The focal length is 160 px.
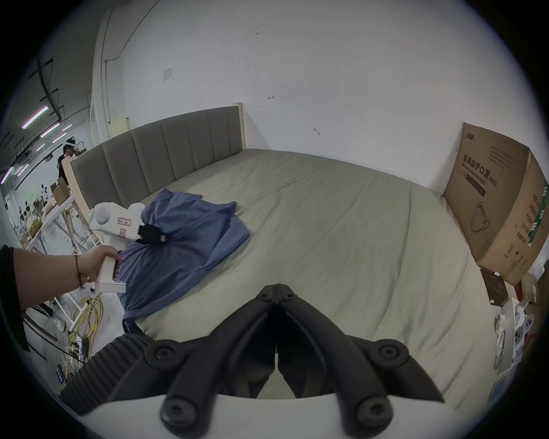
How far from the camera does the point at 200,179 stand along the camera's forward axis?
76.9cm

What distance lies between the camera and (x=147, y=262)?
0.342 metres

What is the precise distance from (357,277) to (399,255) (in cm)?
16.0

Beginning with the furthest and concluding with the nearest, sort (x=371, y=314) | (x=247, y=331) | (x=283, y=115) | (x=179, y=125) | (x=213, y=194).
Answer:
(x=283, y=115) > (x=179, y=125) > (x=213, y=194) > (x=371, y=314) > (x=247, y=331)

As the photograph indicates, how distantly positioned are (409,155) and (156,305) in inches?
50.26

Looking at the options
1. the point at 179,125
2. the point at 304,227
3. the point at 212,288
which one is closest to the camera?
the point at 212,288

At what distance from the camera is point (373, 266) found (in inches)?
13.19

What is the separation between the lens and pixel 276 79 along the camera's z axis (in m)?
0.815

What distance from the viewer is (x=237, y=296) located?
0.974 ft

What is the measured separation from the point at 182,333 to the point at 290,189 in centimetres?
57.8

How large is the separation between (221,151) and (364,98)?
0.980m

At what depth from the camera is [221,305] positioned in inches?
11.05

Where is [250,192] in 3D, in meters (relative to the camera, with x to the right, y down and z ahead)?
(-0.094, -0.104, 0.618)

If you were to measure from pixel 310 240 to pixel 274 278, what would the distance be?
0.143 m

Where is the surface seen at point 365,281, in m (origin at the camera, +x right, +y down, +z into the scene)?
(0.202, 0.137, 0.308)

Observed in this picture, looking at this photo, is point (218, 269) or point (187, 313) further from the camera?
point (218, 269)

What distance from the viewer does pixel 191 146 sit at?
2.672 feet

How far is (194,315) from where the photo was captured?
25.8cm

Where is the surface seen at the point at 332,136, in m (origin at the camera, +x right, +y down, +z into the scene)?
(0.364, -0.524, 0.892)

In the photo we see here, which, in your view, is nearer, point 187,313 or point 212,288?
point 187,313

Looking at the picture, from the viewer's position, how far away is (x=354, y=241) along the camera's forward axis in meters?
0.402

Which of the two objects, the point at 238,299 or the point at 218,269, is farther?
the point at 218,269

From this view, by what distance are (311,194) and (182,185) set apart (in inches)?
24.60
